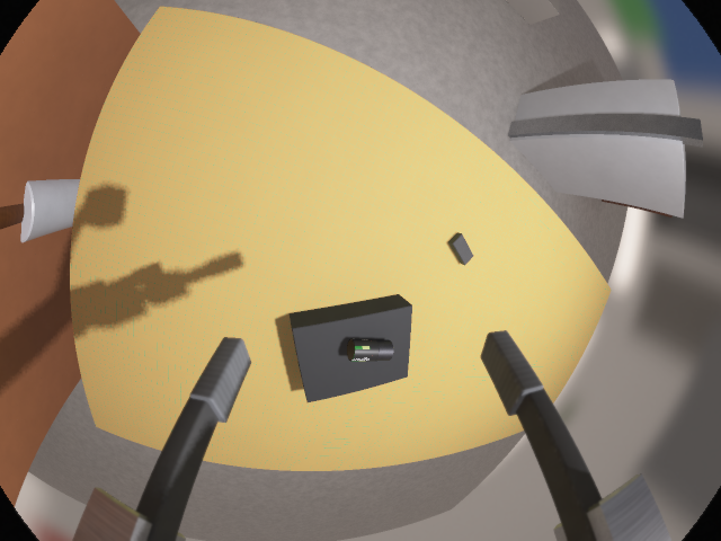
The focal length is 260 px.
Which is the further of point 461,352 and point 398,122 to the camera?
point 461,352

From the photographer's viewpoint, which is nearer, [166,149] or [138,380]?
[166,149]

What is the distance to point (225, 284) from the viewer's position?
0.273 metres

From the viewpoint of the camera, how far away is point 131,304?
23.4 cm

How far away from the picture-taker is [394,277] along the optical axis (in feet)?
1.127

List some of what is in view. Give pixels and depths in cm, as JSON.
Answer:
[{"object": "battery", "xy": [370, 349], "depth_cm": 28.6}, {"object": "block", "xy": [461, 248], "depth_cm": 35.2}, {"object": "box", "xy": [334, 336], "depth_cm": 29.3}]

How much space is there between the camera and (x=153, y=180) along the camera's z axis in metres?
0.210

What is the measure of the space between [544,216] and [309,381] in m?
0.510

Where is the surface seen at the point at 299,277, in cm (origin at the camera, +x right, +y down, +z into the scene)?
(-7.2, 0.9, 30.0)

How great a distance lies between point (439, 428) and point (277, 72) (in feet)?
2.326

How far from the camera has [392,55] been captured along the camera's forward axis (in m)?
1.029

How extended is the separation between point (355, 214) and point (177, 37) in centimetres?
32.1

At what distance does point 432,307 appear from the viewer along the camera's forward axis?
0.381m

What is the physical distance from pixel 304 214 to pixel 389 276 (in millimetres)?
135

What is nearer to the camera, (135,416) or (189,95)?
(189,95)

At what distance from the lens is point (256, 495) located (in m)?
1.656

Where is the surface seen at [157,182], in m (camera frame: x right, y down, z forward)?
(-0.221, -0.096, 0.212)

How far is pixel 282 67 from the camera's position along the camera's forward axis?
0.219 meters
